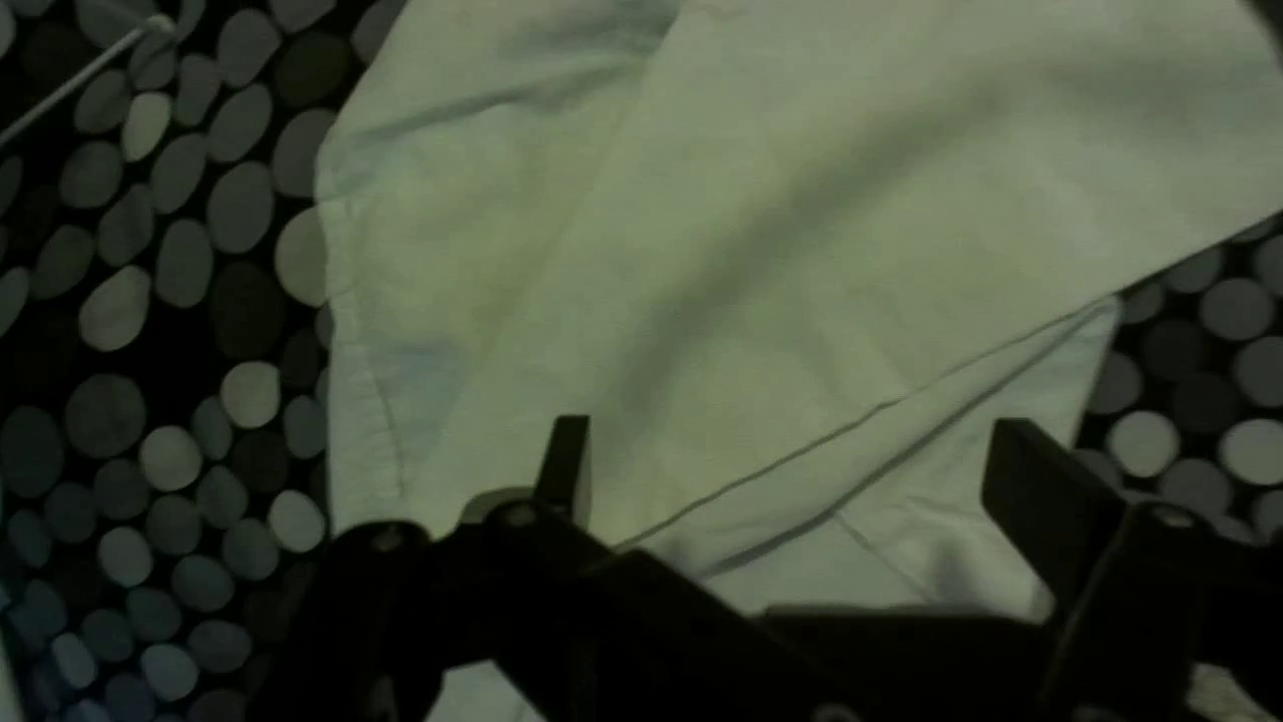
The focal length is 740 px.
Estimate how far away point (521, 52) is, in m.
0.311
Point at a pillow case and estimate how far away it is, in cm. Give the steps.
Pixel: (803, 250)
Endpoints: (332, 308), (1118, 308)
Span in pixels = 1118 - 332 = 786 px
Actual span: about 30.9 cm
Depth = focal length * actual span / span in pixels = 740 * 30.9 / 786 = 29.1 cm
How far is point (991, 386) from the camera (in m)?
0.264
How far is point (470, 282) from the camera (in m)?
0.315
